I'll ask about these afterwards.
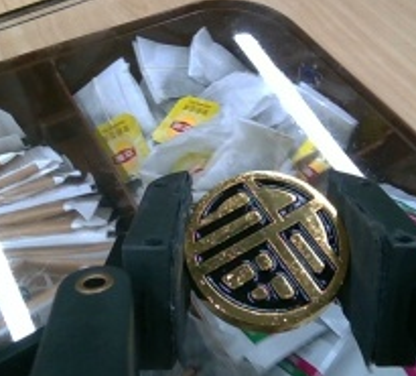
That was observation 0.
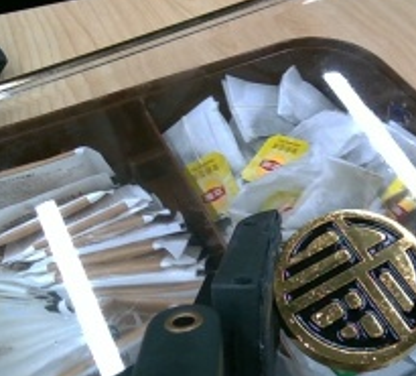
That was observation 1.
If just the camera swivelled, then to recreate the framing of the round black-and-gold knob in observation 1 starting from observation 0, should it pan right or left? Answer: left
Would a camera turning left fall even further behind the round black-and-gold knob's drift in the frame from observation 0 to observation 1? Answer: yes
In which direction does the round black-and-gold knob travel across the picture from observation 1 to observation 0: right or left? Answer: left
